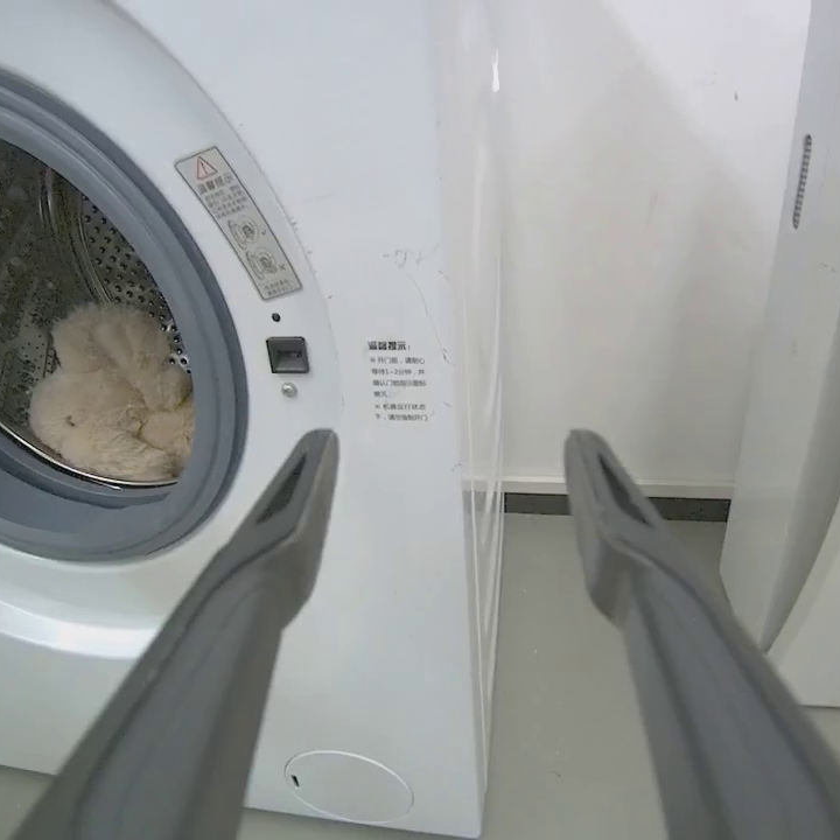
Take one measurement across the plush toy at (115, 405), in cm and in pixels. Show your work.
Actual span ≈ 16.1 cm
Edges: (97, 474), (141, 312)
Span in the image = √((141 - 97)² + (474 - 312)²) = 168 px
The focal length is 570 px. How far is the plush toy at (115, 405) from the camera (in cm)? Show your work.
Distance from the camera = focal length · actual span / span in the image = 570 · 16.1 / 168 = 54.6 cm
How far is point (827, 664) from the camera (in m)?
0.57
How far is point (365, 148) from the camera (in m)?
0.26
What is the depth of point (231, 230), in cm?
30.0
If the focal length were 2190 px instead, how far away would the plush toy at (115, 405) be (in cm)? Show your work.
Distance from the camera = focal length · actual span / span in the image = 2190 · 16.1 / 168 = 209.9 cm
